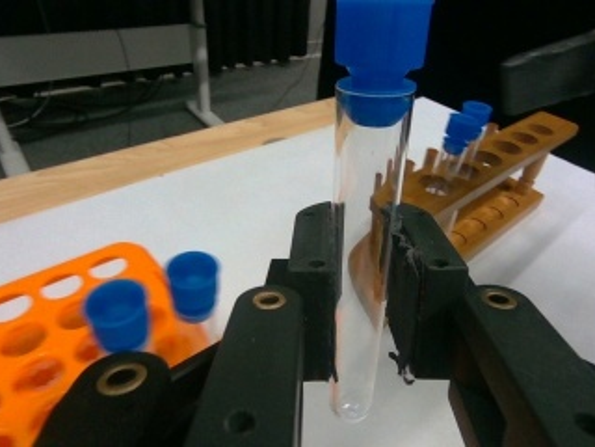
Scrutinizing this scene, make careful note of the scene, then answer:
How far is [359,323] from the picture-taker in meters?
0.09

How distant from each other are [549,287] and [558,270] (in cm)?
2.6

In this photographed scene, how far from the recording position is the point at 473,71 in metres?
0.99

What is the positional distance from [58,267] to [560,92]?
0.852ft

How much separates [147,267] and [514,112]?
7.83 inches

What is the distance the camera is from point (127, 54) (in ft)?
5.20

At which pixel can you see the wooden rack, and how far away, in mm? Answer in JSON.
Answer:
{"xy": [488, 187], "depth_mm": 248}

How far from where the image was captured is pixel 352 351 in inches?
3.64

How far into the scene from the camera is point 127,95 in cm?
199.9

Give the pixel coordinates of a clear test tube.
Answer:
[369, 244]

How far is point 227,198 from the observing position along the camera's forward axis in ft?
1.16

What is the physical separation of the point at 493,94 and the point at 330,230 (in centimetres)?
104.8

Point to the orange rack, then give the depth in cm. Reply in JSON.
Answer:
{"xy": [10, 343], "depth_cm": 18.3}

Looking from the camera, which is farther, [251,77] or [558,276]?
[251,77]

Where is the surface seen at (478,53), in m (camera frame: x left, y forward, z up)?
(-0.447, 0.965, 0.420)

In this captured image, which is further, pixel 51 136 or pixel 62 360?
pixel 51 136

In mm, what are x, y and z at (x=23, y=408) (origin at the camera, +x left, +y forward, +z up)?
(103, 158, -70)

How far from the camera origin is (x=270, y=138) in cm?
48.9

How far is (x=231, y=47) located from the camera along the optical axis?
7.456ft

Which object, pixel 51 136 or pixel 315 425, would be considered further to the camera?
pixel 51 136
